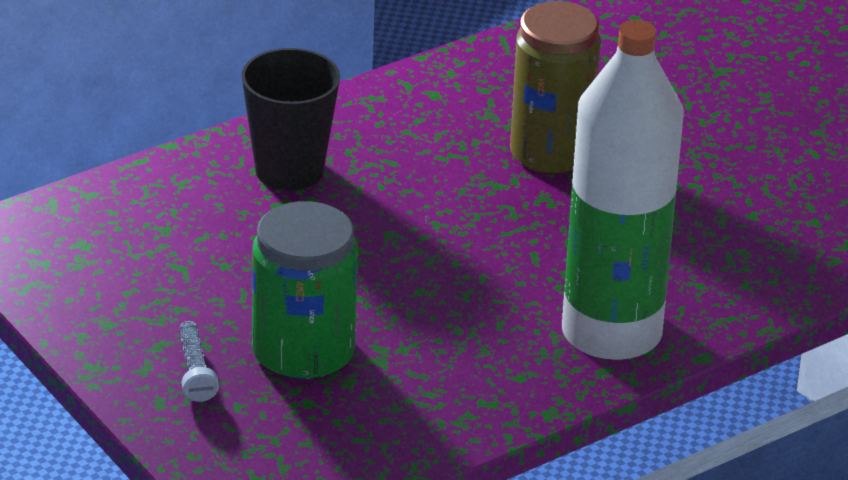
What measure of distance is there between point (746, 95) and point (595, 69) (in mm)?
226

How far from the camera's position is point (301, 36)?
4859 mm

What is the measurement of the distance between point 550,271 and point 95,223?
411 millimetres

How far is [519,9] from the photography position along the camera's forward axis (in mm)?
5207

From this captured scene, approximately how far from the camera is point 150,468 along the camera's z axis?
2.908 m

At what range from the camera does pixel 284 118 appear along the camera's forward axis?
10.375 ft

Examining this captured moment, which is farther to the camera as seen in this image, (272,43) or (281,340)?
(272,43)

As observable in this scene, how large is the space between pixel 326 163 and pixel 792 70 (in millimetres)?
479

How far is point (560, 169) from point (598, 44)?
0.127 metres

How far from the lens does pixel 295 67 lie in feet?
10.588

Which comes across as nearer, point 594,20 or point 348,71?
point 594,20

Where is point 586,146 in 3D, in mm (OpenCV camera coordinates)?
(135, -78, 2933)

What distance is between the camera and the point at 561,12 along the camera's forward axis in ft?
10.525

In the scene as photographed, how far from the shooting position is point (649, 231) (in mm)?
2968

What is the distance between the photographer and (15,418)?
441.8 centimetres

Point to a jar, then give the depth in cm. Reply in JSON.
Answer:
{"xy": [304, 290], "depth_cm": 294.3}

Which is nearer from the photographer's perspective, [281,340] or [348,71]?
[281,340]

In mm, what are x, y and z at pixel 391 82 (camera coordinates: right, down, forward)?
(-31, -150, 3370)

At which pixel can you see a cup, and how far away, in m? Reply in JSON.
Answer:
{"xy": [290, 115], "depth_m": 3.159}
